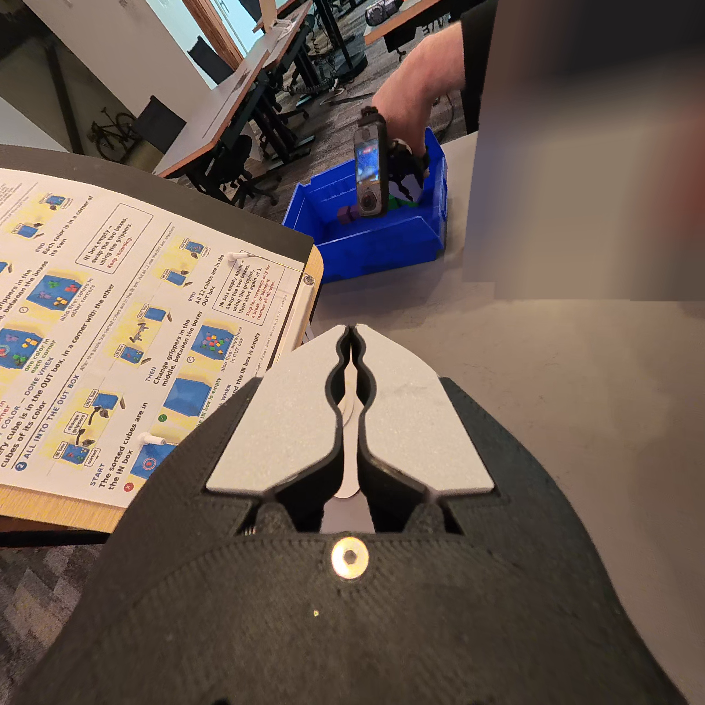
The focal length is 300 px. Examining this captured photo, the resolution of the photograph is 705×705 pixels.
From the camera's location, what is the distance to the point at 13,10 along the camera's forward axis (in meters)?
4.611

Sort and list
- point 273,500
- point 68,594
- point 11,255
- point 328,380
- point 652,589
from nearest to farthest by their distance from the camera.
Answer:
point 273,500, point 328,380, point 652,589, point 11,255, point 68,594

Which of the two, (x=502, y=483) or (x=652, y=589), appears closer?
(x=502, y=483)

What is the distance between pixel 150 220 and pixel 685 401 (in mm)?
559

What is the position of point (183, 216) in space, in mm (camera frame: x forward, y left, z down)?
(331, 189, -152)

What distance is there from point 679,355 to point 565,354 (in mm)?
91

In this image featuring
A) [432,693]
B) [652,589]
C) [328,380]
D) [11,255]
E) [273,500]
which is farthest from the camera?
[11,255]

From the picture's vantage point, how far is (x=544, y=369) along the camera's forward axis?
34.1cm

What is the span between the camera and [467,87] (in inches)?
14.23

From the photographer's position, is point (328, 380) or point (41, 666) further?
point (328, 380)

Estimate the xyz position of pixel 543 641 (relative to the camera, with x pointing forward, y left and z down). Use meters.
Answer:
(0.041, -0.026, 0.040)

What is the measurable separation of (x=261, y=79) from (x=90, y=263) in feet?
9.545

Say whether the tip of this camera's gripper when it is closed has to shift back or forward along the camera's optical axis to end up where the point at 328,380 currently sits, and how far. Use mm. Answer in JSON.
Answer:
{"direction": "back", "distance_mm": 49}

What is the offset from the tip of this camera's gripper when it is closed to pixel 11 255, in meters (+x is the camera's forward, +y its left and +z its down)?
(0.133, 0.318, -0.080)

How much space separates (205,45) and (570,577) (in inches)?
170.07

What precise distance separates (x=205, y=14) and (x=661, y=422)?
4.923 meters

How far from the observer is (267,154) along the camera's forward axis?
3.380 m

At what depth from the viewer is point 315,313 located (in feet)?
1.877

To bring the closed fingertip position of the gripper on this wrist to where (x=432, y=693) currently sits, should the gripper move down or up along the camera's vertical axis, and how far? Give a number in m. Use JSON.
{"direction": "down", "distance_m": 0.053}

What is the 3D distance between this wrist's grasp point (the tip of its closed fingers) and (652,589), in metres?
0.324

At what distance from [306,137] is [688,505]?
3813 millimetres

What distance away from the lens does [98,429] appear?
0.805ft

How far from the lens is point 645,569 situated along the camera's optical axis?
241mm

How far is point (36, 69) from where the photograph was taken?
15.759ft

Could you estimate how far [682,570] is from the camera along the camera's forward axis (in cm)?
23.2

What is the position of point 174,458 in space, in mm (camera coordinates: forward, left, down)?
(69, 42, 25)

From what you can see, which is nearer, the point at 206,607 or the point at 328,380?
the point at 206,607
